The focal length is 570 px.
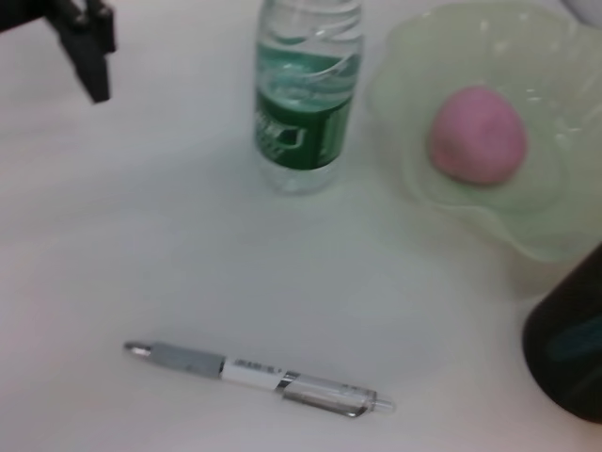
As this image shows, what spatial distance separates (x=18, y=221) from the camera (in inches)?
13.79

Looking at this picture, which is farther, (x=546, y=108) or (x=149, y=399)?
(x=546, y=108)

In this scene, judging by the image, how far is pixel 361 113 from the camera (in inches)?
16.85

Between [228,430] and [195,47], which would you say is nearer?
[228,430]

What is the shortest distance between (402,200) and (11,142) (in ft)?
0.86

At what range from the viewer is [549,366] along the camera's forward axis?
0.31 meters

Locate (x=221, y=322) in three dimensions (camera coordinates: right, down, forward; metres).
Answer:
(-0.049, 0.055, 0.327)

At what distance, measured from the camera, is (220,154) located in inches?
15.50

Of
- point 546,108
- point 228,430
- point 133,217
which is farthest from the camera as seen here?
point 546,108

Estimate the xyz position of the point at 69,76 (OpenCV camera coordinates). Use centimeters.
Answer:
(-17.4, -11.0, 42.0)

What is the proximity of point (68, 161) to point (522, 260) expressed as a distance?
0.995ft

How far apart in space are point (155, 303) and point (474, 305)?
190mm

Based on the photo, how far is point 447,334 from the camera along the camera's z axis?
337 mm

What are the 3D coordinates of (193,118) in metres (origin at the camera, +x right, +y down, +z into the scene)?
(-0.082, -0.078, 0.410)

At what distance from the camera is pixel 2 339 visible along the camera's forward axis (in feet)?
1.02

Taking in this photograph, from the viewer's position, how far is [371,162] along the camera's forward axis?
0.40 m

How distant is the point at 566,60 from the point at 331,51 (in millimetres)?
225

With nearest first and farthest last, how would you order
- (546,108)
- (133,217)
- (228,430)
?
1. (228,430)
2. (133,217)
3. (546,108)

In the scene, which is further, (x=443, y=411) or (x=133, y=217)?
(x=133, y=217)

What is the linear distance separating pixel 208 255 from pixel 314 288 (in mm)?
68

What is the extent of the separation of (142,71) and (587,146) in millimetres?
331

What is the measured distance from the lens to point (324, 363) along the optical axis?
0.32 m

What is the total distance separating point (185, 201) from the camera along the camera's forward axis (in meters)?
0.37
